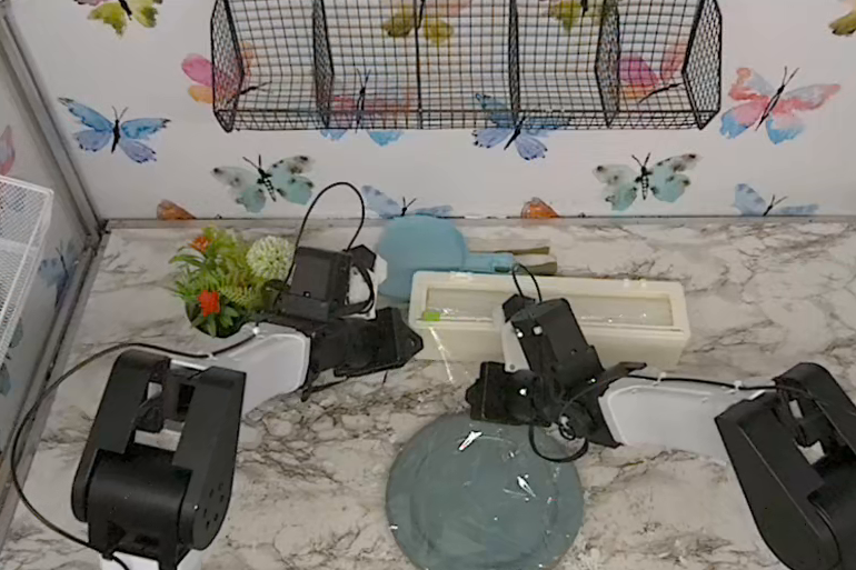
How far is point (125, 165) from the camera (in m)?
1.179
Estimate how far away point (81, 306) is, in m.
1.181
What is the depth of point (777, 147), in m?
1.167
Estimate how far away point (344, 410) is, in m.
1.033
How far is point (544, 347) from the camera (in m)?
0.842
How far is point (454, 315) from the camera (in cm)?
103.5
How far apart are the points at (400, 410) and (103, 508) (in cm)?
49.9
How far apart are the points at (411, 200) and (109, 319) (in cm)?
45.5
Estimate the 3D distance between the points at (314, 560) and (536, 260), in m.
0.513
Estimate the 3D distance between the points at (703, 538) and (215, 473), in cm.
58.7
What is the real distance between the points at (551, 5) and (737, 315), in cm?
48.3
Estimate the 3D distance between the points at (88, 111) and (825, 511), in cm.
100.5
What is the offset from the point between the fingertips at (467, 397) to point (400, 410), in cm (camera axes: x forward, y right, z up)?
0.7, -8.2, -1.7
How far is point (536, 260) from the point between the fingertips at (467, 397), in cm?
25.7
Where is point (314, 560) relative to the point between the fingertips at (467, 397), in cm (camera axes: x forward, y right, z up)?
-11.6, -16.9, -16.5
